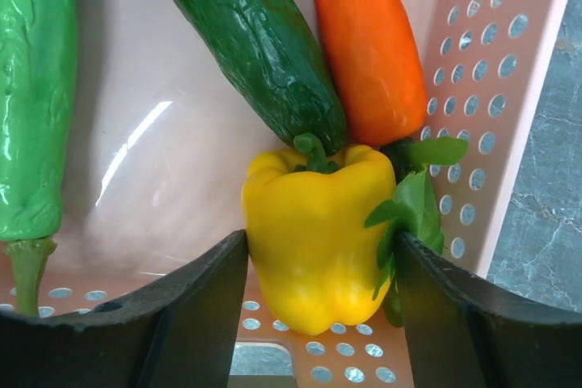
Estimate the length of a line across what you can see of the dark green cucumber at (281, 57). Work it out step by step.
True span ≈ 3.9 cm
Endpoints: (236, 89), (313, 36)
Span in pixels = √((313 − 236)² + (89 − 36)²) = 93 px
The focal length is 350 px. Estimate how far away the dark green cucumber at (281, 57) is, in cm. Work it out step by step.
Depth = focal length × true span / span in pixels = 350 × 3.9 / 93 = 14.7 cm
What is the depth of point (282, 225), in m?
0.130
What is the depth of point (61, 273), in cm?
17.6
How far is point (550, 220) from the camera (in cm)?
23.9
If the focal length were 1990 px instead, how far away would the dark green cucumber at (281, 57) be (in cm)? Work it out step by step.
Depth = focal length × true span / span in pixels = 1990 × 3.9 / 93 = 83.5 cm
